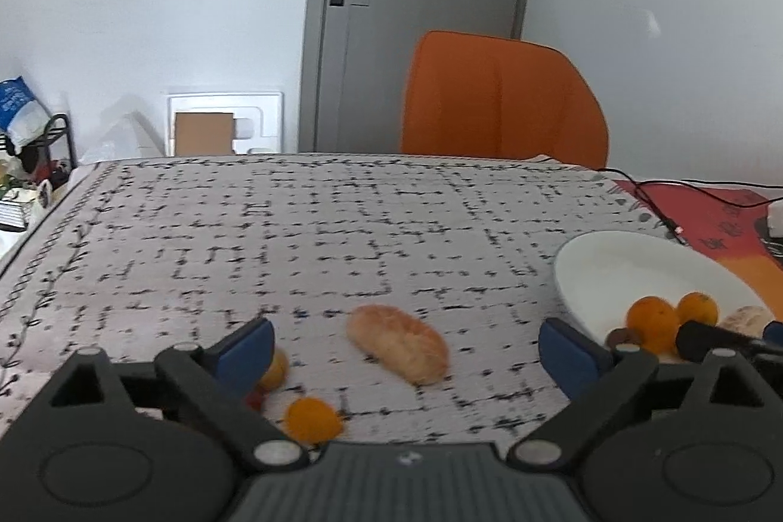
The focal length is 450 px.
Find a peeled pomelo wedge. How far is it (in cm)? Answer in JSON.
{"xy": [399, 351], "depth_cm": 25.2}
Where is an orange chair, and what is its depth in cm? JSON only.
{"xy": [501, 103], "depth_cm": 87.3}
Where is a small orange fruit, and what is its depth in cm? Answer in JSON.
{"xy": [312, 418], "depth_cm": 19.4}
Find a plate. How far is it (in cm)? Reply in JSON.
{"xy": [622, 272], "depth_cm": 34.8}
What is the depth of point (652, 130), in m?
1.08
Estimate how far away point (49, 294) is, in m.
0.24
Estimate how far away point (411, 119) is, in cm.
72.9
